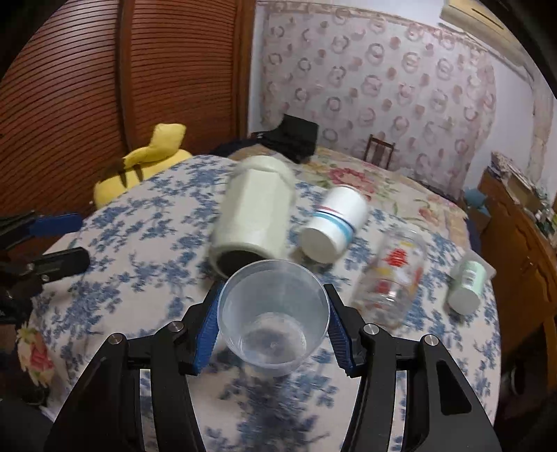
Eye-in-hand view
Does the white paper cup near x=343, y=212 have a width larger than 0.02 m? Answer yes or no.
yes
